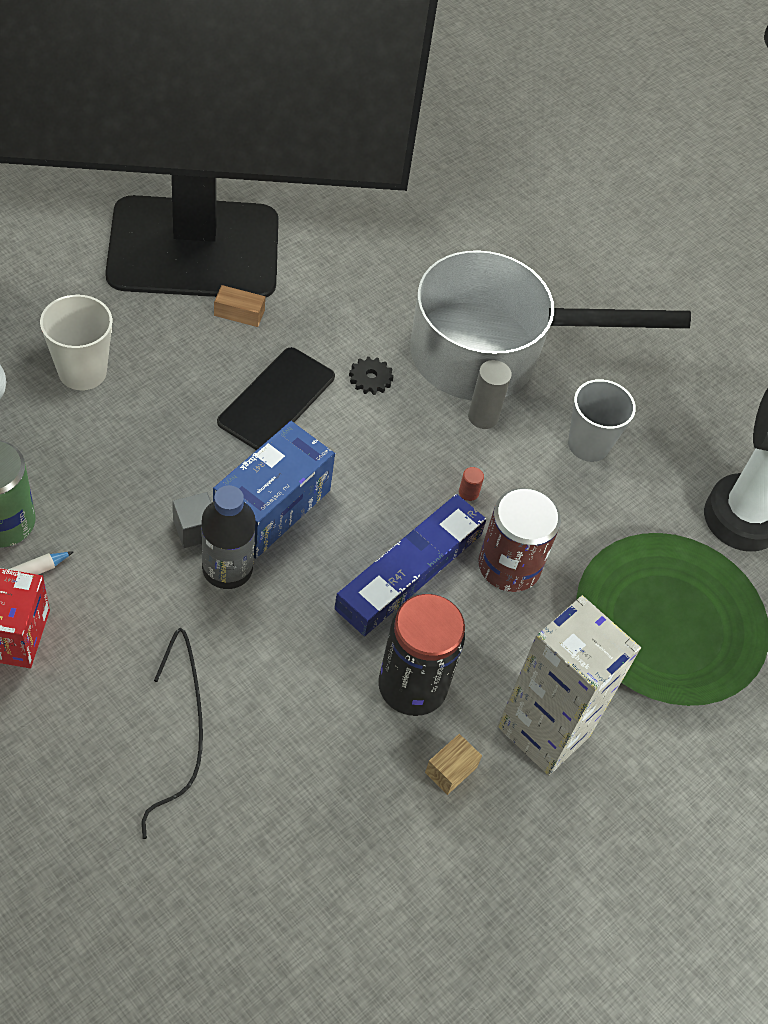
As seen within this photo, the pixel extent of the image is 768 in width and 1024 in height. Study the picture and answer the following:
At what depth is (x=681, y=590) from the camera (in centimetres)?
153.4

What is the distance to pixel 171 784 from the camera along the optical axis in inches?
52.80

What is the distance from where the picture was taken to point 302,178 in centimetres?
165.3

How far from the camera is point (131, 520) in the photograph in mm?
1510

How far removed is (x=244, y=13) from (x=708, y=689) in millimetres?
901

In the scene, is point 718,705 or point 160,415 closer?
point 718,705

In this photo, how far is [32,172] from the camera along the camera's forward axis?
1801 mm

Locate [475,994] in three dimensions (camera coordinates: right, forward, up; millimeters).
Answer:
(87, 1259, -459)

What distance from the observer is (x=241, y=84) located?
153.2 cm

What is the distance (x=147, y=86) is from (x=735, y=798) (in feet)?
3.39

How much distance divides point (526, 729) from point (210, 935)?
1.234 ft

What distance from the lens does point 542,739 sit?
1.35m

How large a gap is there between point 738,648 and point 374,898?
0.51m

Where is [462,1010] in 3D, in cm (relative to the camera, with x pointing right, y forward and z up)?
(7.4, 124.9, -47.1)

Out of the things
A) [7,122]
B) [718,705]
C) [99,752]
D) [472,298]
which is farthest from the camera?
[472,298]

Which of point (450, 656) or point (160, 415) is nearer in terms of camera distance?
point (450, 656)

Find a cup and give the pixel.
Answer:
(78, 329)

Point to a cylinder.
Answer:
(471, 483)

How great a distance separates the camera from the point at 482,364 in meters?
1.58
